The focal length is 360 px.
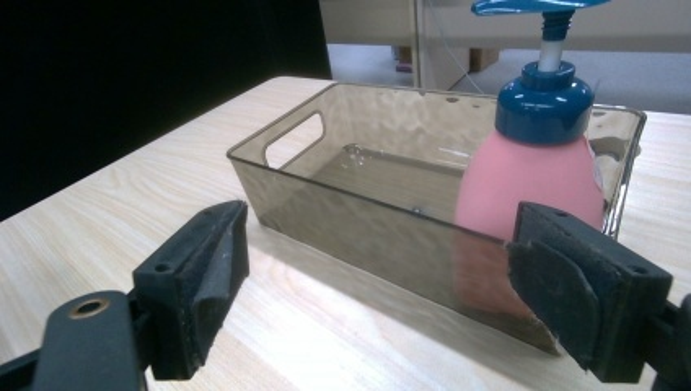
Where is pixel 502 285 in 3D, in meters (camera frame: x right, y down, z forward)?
(0.083, 0.048, 0.185)

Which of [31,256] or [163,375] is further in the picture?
[31,256]

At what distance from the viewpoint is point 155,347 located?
2.62 inches

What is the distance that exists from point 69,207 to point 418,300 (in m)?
0.428

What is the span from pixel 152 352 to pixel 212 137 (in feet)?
1.580

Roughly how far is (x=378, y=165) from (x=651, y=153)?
0.246m

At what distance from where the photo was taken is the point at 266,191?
11.06 inches

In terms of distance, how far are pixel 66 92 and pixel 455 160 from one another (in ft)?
3.031

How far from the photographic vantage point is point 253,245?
0.311 m

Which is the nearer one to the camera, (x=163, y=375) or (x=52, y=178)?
(x=163, y=375)

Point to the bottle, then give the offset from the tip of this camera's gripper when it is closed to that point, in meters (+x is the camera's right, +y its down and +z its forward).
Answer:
(525, 171), offset (0.071, -0.017, 0.044)

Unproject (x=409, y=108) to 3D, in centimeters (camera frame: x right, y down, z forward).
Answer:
(6.3, -8.4, 34.2)

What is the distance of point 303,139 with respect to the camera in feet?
1.488

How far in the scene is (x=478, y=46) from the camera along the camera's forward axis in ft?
5.222

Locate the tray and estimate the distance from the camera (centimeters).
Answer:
(326,196), 23.1 centimeters

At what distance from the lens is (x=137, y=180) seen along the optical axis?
0.448 metres

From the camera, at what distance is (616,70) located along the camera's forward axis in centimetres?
190.5

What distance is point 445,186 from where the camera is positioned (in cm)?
33.0

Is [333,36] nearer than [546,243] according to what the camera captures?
No
